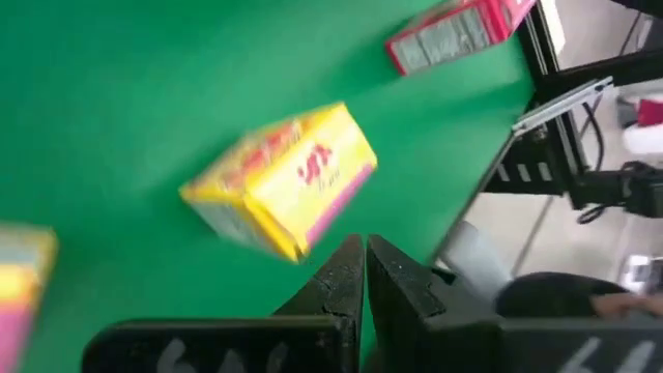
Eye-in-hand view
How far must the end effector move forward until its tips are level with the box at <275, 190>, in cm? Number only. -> 4.1
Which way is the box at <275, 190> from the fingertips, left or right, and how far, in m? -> left: 0.036
